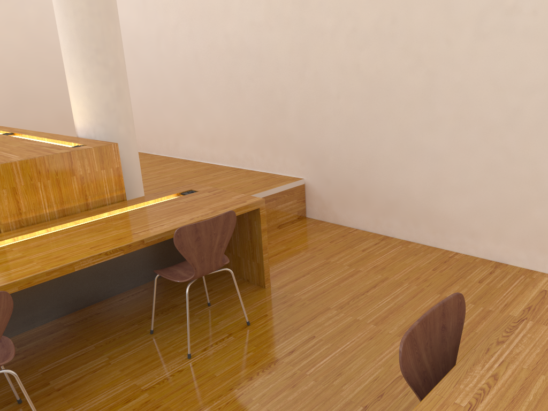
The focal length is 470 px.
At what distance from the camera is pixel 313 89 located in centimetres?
407

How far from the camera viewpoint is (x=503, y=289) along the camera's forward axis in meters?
2.91

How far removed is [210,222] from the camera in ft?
7.74

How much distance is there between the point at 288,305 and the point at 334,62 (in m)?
2.06

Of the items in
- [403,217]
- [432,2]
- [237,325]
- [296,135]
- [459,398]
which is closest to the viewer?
[459,398]

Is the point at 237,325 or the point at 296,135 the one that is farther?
the point at 296,135

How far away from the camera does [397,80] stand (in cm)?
350

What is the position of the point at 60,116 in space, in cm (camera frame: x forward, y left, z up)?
(631, 283, 118)

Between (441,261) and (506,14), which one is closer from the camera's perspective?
(506,14)

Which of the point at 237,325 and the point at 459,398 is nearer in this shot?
the point at 459,398

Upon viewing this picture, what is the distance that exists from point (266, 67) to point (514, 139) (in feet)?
7.46

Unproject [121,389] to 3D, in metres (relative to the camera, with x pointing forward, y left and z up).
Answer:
(2.21, 0.71, -0.86)

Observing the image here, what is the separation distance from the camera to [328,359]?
2.34m

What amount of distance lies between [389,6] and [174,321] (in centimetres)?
261

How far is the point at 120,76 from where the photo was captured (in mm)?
3454

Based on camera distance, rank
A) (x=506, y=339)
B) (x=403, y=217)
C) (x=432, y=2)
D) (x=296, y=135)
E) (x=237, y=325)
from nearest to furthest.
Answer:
(x=506, y=339)
(x=237, y=325)
(x=432, y=2)
(x=403, y=217)
(x=296, y=135)

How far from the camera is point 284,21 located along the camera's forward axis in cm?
411

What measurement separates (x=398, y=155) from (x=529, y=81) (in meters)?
1.04

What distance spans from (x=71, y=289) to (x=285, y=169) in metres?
2.29

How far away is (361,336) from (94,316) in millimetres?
1611

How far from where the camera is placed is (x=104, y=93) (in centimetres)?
338

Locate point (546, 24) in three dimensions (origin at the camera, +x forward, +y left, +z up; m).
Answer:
(2.76, -1.58, 1.05)

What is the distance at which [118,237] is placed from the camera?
2.45 metres
